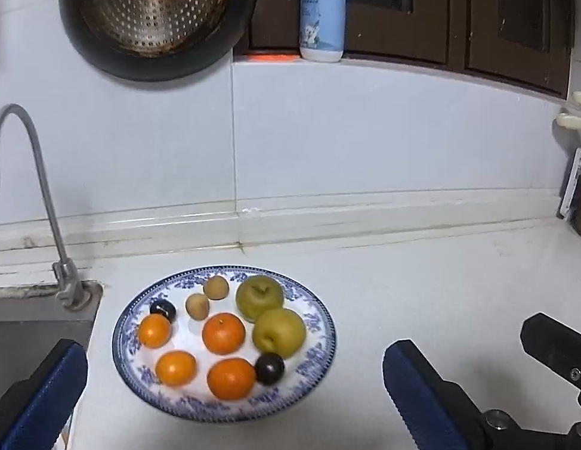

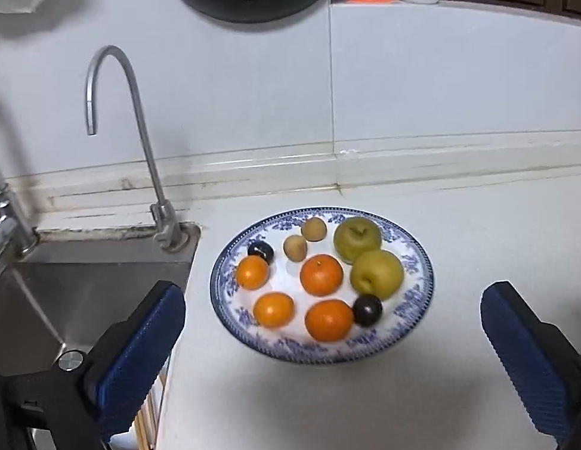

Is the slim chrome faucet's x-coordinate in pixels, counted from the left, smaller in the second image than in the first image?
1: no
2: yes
1
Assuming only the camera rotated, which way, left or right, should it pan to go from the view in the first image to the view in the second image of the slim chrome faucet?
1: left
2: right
1
